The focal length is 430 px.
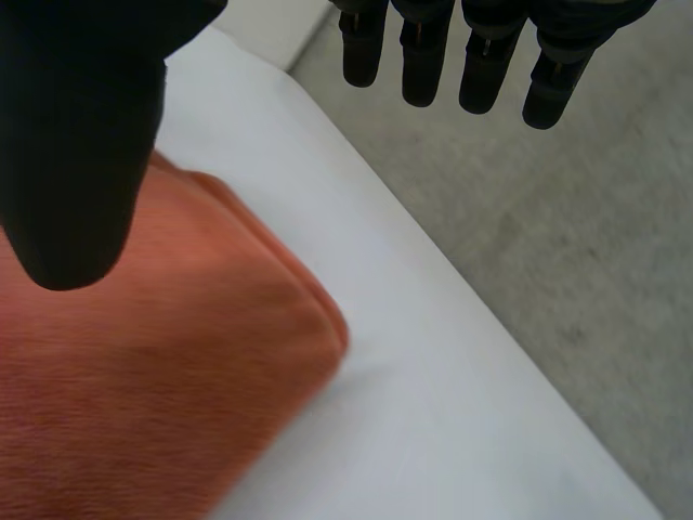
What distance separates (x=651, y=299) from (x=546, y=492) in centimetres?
31.9

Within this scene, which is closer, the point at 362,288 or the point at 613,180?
the point at 362,288

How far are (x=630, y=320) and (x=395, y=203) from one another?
367 millimetres

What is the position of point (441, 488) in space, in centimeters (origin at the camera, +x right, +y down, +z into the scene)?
(6.5, 15.3, 27.9)

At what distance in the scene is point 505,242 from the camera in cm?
66.0

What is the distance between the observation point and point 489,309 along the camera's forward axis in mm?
670

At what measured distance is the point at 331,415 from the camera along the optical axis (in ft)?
0.878

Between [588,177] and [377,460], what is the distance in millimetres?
516

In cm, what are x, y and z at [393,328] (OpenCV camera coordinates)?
(4.7, 6.7, 39.6)

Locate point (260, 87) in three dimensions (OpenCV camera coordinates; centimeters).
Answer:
(-13.8, -28.3, 71.2)

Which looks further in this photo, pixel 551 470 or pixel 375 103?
pixel 375 103

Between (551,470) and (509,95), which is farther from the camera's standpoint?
(509,95)

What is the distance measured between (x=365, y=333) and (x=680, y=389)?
17.12 inches

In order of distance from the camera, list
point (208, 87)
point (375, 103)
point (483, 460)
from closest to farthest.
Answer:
point (483, 460) < point (208, 87) < point (375, 103)

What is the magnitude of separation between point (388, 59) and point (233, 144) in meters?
0.442

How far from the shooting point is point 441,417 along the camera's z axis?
33.8cm

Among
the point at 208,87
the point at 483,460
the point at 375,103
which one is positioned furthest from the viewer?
the point at 375,103

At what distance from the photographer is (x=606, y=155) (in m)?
0.577

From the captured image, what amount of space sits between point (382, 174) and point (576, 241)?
0.350 meters

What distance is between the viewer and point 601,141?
582 mm

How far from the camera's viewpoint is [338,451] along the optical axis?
25.1cm

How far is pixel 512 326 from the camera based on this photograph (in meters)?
0.647

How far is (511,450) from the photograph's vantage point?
36.9cm
